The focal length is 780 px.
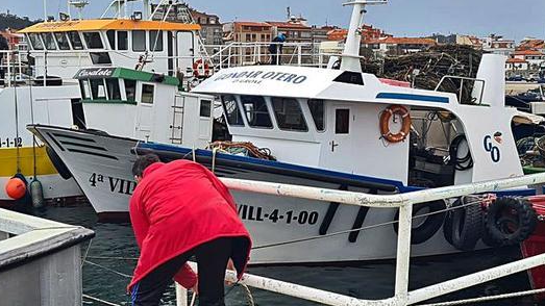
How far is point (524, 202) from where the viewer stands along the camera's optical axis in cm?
995

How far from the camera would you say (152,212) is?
11.8 feet

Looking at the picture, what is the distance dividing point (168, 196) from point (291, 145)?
8190 mm

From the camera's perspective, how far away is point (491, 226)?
10.2 metres

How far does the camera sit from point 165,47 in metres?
21.6

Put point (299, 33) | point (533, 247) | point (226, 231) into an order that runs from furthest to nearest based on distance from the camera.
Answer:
1. point (299, 33)
2. point (533, 247)
3. point (226, 231)

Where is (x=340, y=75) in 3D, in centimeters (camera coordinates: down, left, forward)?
(-111, -97, 1118)

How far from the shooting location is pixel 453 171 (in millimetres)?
12965

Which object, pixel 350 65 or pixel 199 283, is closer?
pixel 199 283

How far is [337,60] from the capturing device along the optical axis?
12.8 meters

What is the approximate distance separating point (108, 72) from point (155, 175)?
13.3 metres

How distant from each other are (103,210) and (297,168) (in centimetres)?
613

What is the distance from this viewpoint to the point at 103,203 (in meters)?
15.1

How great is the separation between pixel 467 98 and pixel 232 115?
13.8ft

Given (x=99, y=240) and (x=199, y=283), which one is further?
(x=99, y=240)

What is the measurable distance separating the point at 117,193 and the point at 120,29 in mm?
7268

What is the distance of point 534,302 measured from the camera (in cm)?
1057

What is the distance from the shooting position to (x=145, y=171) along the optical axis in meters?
3.84

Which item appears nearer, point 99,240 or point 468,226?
point 468,226

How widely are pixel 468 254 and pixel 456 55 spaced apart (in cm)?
477

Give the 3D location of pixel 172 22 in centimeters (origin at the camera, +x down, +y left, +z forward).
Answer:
(-388, 297, 2311)

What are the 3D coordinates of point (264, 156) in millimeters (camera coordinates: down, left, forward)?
(54, 124, 11531)

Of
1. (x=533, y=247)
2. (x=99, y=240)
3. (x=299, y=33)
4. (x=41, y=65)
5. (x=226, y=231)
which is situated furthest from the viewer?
(x=299, y=33)
